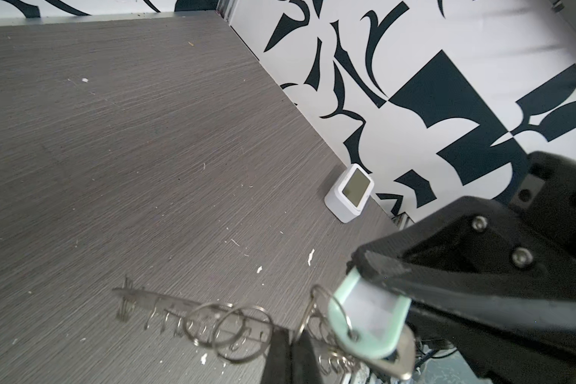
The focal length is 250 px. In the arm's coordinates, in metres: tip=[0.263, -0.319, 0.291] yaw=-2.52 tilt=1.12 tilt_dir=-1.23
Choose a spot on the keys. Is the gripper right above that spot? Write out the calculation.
Keys: pixel (368, 322)
Where the gripper would land: (165, 370)
Error right in the image: about 0.020 m
Error up in the image: about 0.007 m
Image right, in the arm's axes = (cos(yaw), sin(yaw)) = (cos(-2.52), sin(-2.52)) = (-0.813, -0.582)
Image up, in the arm's axes = (-sin(yaw), cos(yaw)) = (0.582, -0.813)
Move = error right * image right + error up * image up = 0.020 * (-0.813, -0.582) + 0.007 * (0.582, -0.813) = (-0.012, -0.017) m
Goal = tip + move = (0.263, -0.319) + (-0.012, -0.017) = (0.251, -0.336) m
Length of the move = sqrt((-0.012)^2 + (-0.017)^2) = 0.021 m
Lined up (within 0.02 m)? 0.021 >= 0.02, so no
